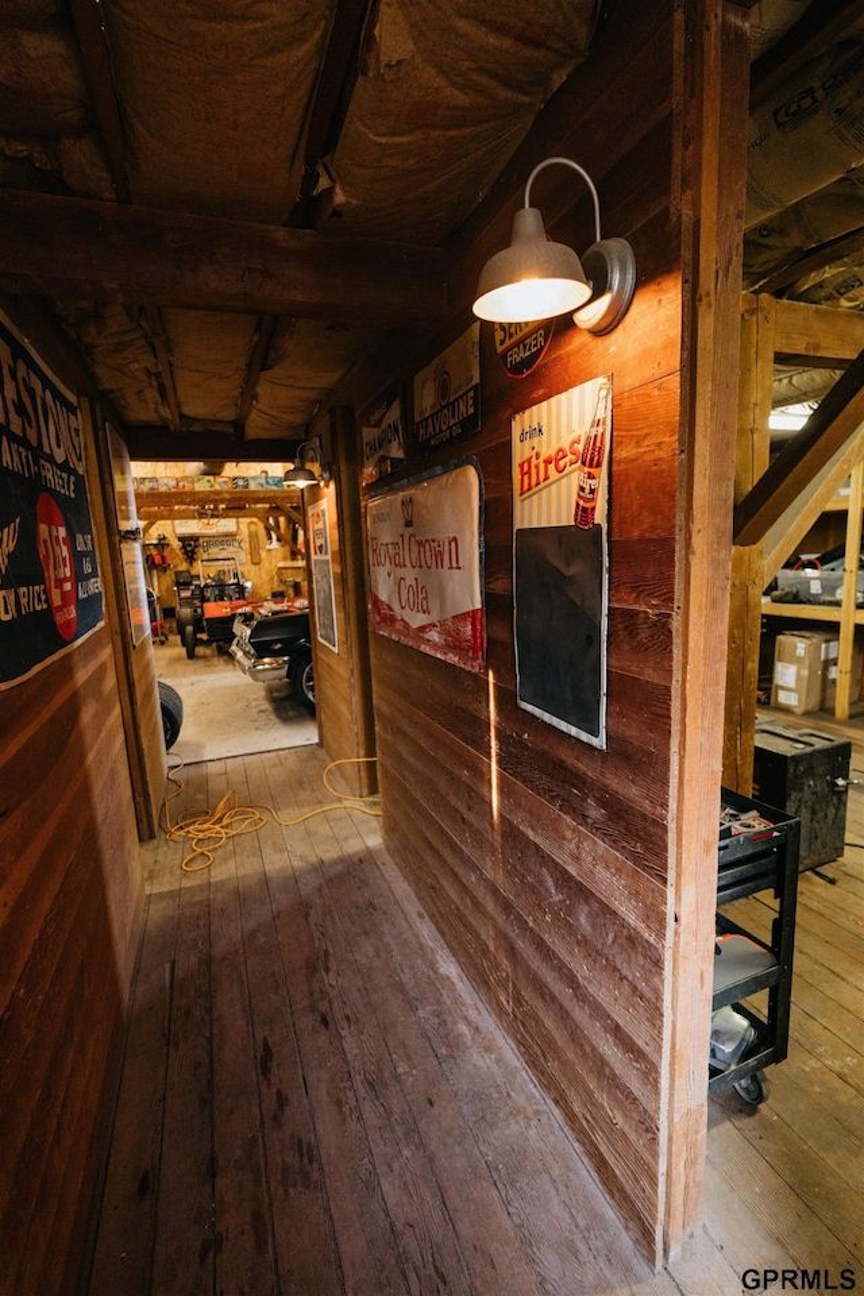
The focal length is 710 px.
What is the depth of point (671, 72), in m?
1.091
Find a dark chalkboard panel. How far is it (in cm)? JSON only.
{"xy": [560, 625], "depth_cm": 142.2}
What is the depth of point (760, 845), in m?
1.498
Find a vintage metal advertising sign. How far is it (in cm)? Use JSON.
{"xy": [562, 558], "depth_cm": 140.0}
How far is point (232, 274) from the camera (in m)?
1.632
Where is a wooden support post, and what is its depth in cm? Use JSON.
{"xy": [748, 556], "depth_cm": 226.6}
